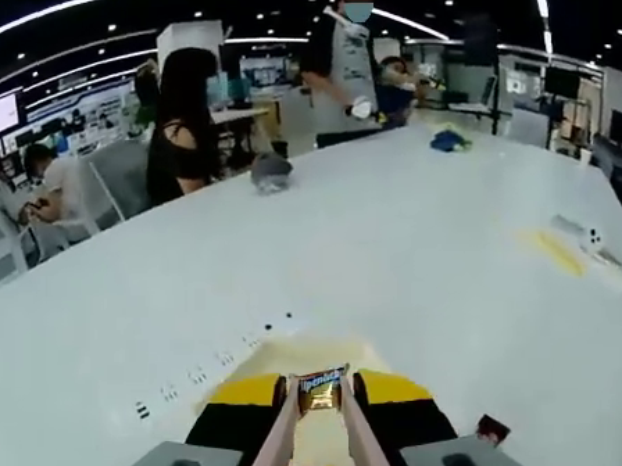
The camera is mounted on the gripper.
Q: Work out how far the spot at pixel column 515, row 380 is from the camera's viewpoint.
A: About 24.6 cm.
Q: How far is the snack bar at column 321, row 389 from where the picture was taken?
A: About 10.4 cm.
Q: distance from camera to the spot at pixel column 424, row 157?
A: About 98.2 cm.
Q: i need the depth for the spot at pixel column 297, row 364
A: About 30.0 cm.
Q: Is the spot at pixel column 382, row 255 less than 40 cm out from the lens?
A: Nope.
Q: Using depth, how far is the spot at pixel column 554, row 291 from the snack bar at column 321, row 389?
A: About 46.7 cm.
